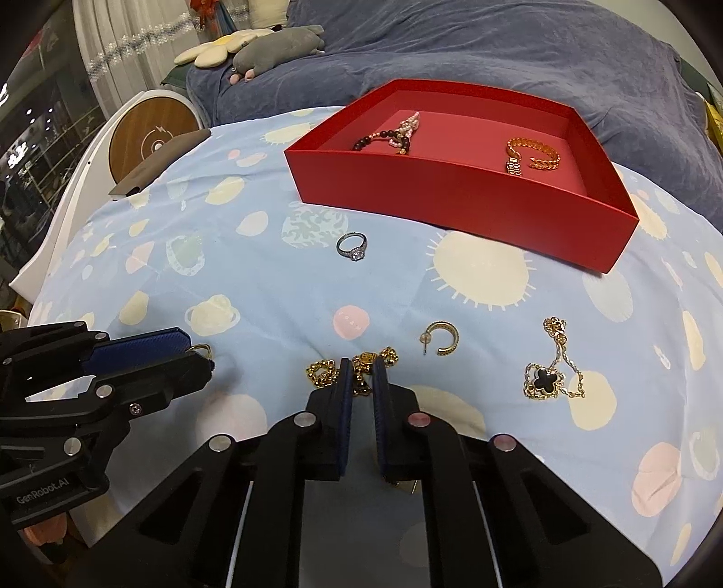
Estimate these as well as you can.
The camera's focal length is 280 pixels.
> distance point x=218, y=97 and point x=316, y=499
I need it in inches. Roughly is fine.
52 inches or so.
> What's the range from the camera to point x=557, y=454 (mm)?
It's about 87 millimetres away.
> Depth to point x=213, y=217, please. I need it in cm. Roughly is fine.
The depth is 23 centimetres.
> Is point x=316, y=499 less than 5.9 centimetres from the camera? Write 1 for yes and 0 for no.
0
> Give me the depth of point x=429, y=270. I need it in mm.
Maybe 157 millimetres.
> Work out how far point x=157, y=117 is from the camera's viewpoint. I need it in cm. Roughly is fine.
Maybe 70 centimetres.
